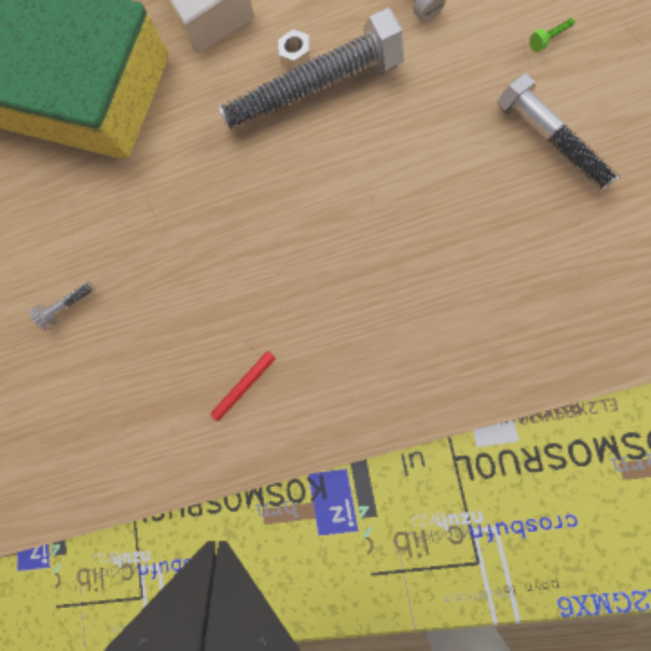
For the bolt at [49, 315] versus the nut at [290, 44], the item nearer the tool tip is the bolt.
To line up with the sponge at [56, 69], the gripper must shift left.
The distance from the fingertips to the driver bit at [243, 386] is 110 mm.
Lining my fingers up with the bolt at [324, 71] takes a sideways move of 44 mm to the right.
